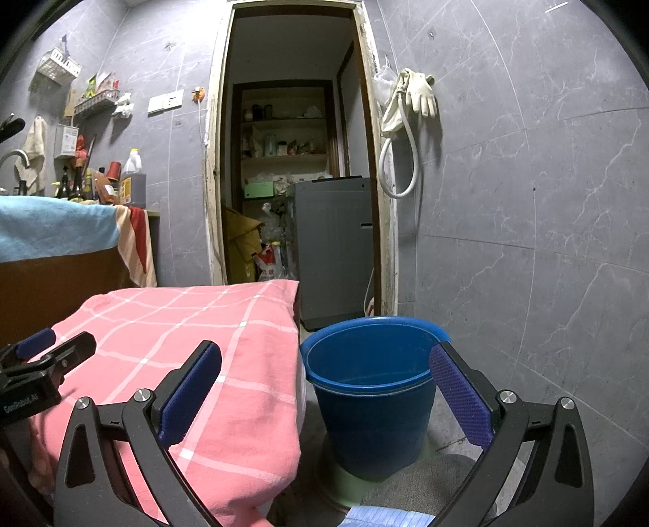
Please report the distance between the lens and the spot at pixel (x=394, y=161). 94.5cm
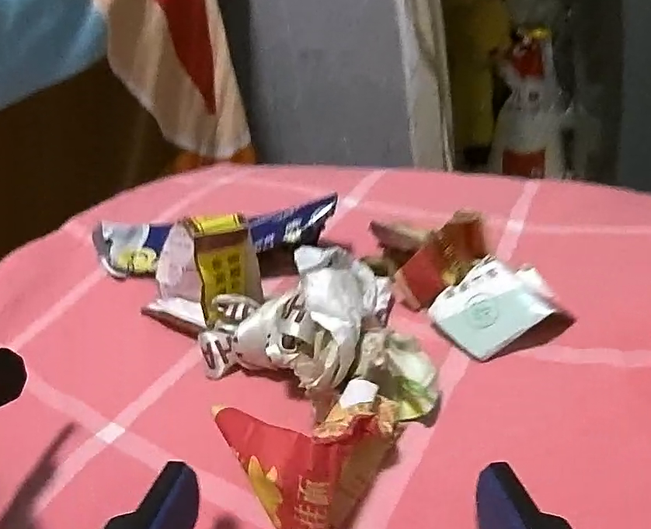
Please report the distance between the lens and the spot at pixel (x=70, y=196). 39.2cm
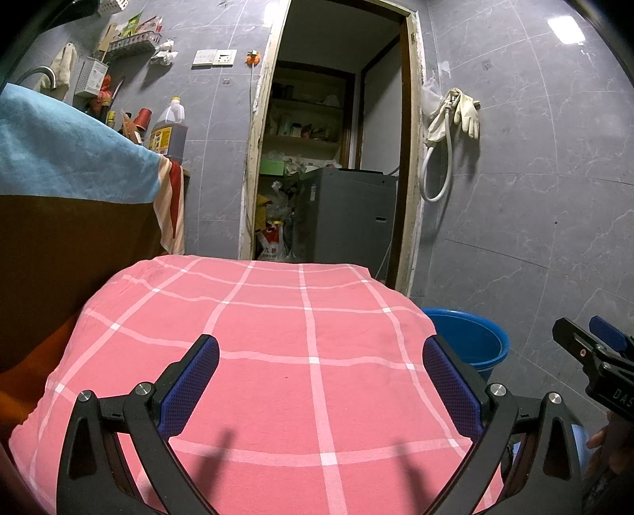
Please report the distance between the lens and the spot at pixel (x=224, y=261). 48.5cm
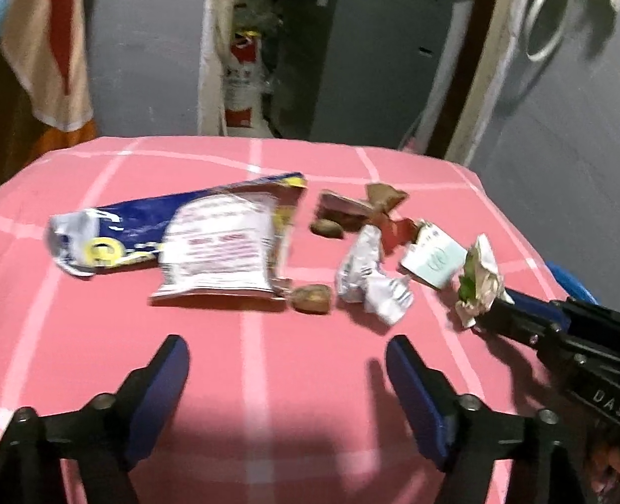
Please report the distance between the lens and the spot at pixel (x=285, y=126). 126.3cm
